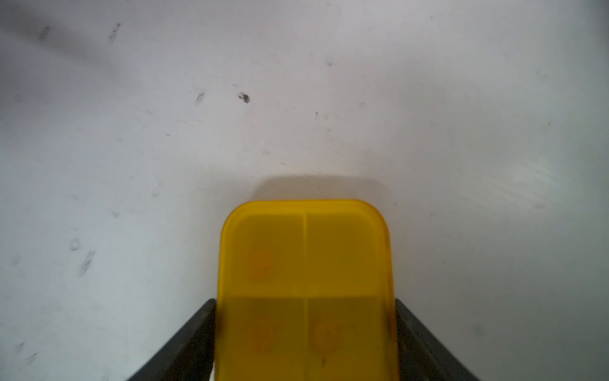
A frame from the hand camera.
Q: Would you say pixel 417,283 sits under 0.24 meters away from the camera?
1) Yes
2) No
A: 1
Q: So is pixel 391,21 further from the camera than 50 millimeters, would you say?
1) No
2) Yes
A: 2
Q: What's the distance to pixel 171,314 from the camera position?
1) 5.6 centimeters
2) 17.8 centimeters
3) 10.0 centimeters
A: 3
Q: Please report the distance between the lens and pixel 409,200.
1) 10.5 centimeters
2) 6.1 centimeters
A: 1
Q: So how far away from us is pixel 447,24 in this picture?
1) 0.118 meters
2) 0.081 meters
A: 1
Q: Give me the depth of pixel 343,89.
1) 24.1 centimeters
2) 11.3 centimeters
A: 2
